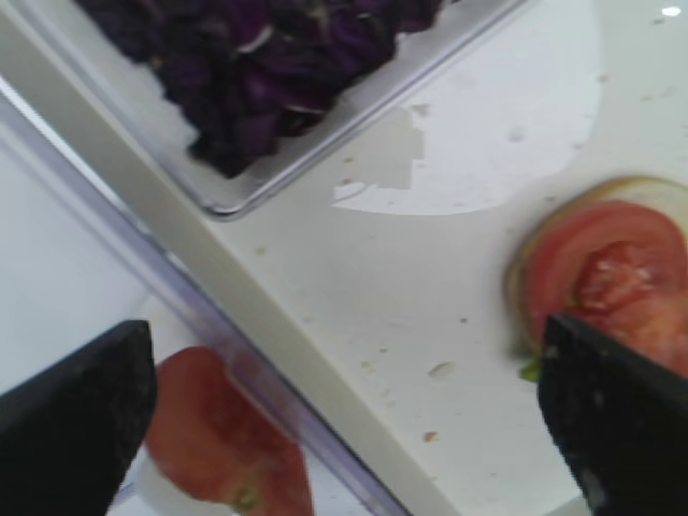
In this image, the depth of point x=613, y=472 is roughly 9.3 centimeters.
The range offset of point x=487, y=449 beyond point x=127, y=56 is 9.7 centimeters.
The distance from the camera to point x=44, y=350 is 21.3 centimeters.
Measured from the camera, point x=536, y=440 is 24.7 centimeters away.
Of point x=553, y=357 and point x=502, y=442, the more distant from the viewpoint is point x=502, y=442.
